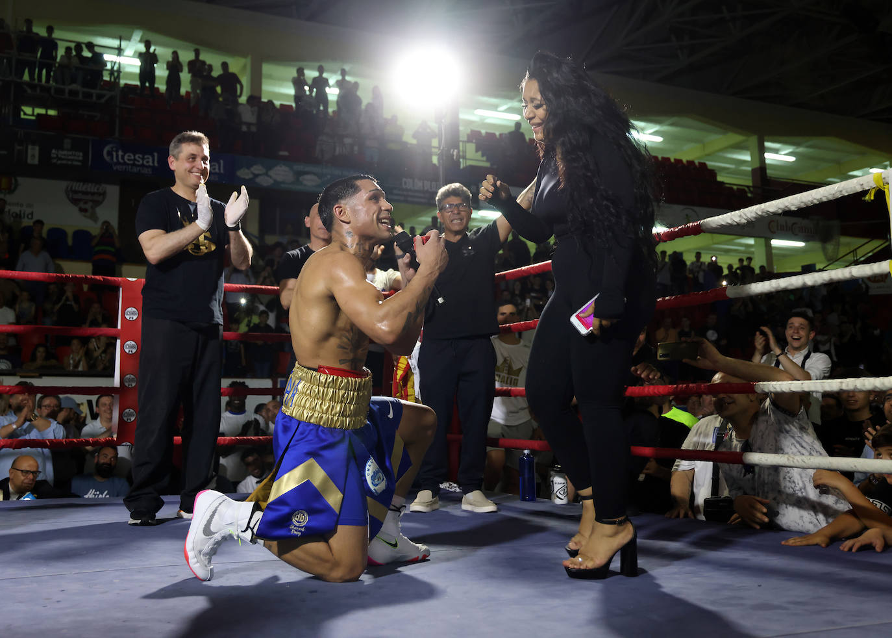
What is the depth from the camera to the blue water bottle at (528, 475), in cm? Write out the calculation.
Edge pixels: (526, 449), (528, 501)
Real size across the view ≈ 22.9 cm
Apparent size = √((528 − 526)² + (501 − 449)²) = 52 px
Focal length ≈ 710 px
Depth = focal length × real size / apparent size = 710 × 22.9 / 52 = 312.7 cm
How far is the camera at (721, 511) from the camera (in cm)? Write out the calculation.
Edge pixels: (702, 511), (735, 511)
Real size across the view ≈ 11.8 cm
Apparent size = 735 − 702 = 33 px
Depth = focal length × real size / apparent size = 710 × 11.8 / 33 = 253.9 cm
